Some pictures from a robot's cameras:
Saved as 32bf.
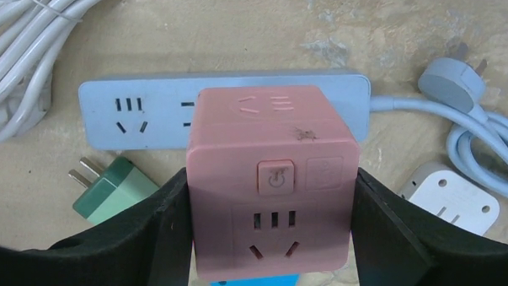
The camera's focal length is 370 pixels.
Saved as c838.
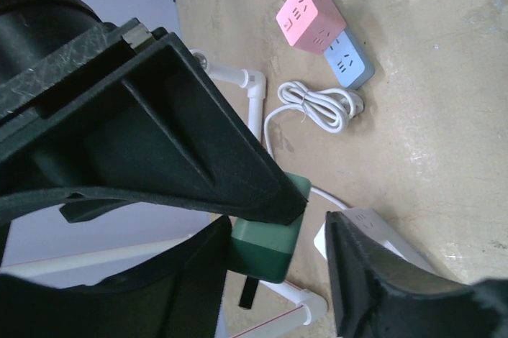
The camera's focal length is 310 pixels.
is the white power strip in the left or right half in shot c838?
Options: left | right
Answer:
right
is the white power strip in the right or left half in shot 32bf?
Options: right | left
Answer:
right
